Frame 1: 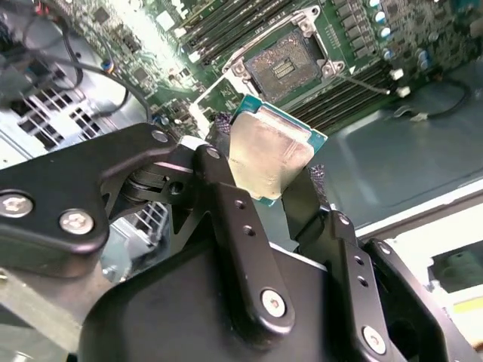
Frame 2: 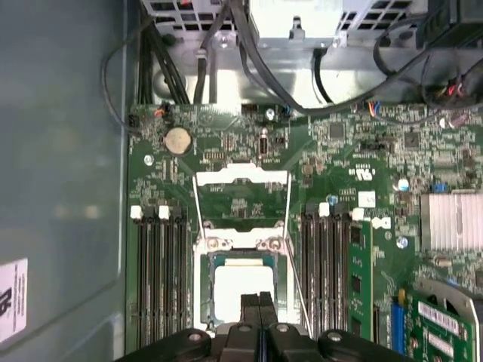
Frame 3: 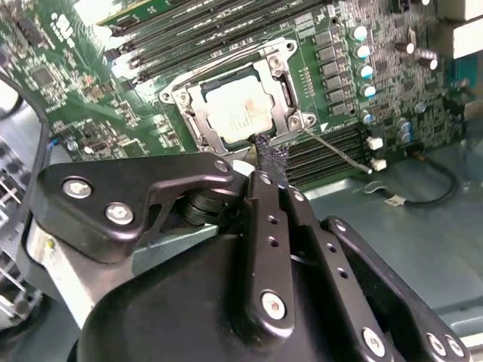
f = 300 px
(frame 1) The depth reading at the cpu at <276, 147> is 0.144 m.
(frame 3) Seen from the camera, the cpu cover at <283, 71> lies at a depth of 0.209 m.
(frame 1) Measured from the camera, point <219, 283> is 0.068 m away.
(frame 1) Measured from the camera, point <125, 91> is 0.311 m away.
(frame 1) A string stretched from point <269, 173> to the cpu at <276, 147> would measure 0.016 m.
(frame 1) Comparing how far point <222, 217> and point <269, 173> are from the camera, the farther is point <269, 173>.
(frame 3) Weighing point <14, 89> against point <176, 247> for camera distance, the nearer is point <14, 89>.
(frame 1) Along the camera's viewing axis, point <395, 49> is 0.276 m out.
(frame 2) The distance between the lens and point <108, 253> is 0.206 m.
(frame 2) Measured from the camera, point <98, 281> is 0.191 m away.
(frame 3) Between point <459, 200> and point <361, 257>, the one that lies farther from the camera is point <459, 200>.
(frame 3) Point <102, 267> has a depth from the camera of 0.069 m.
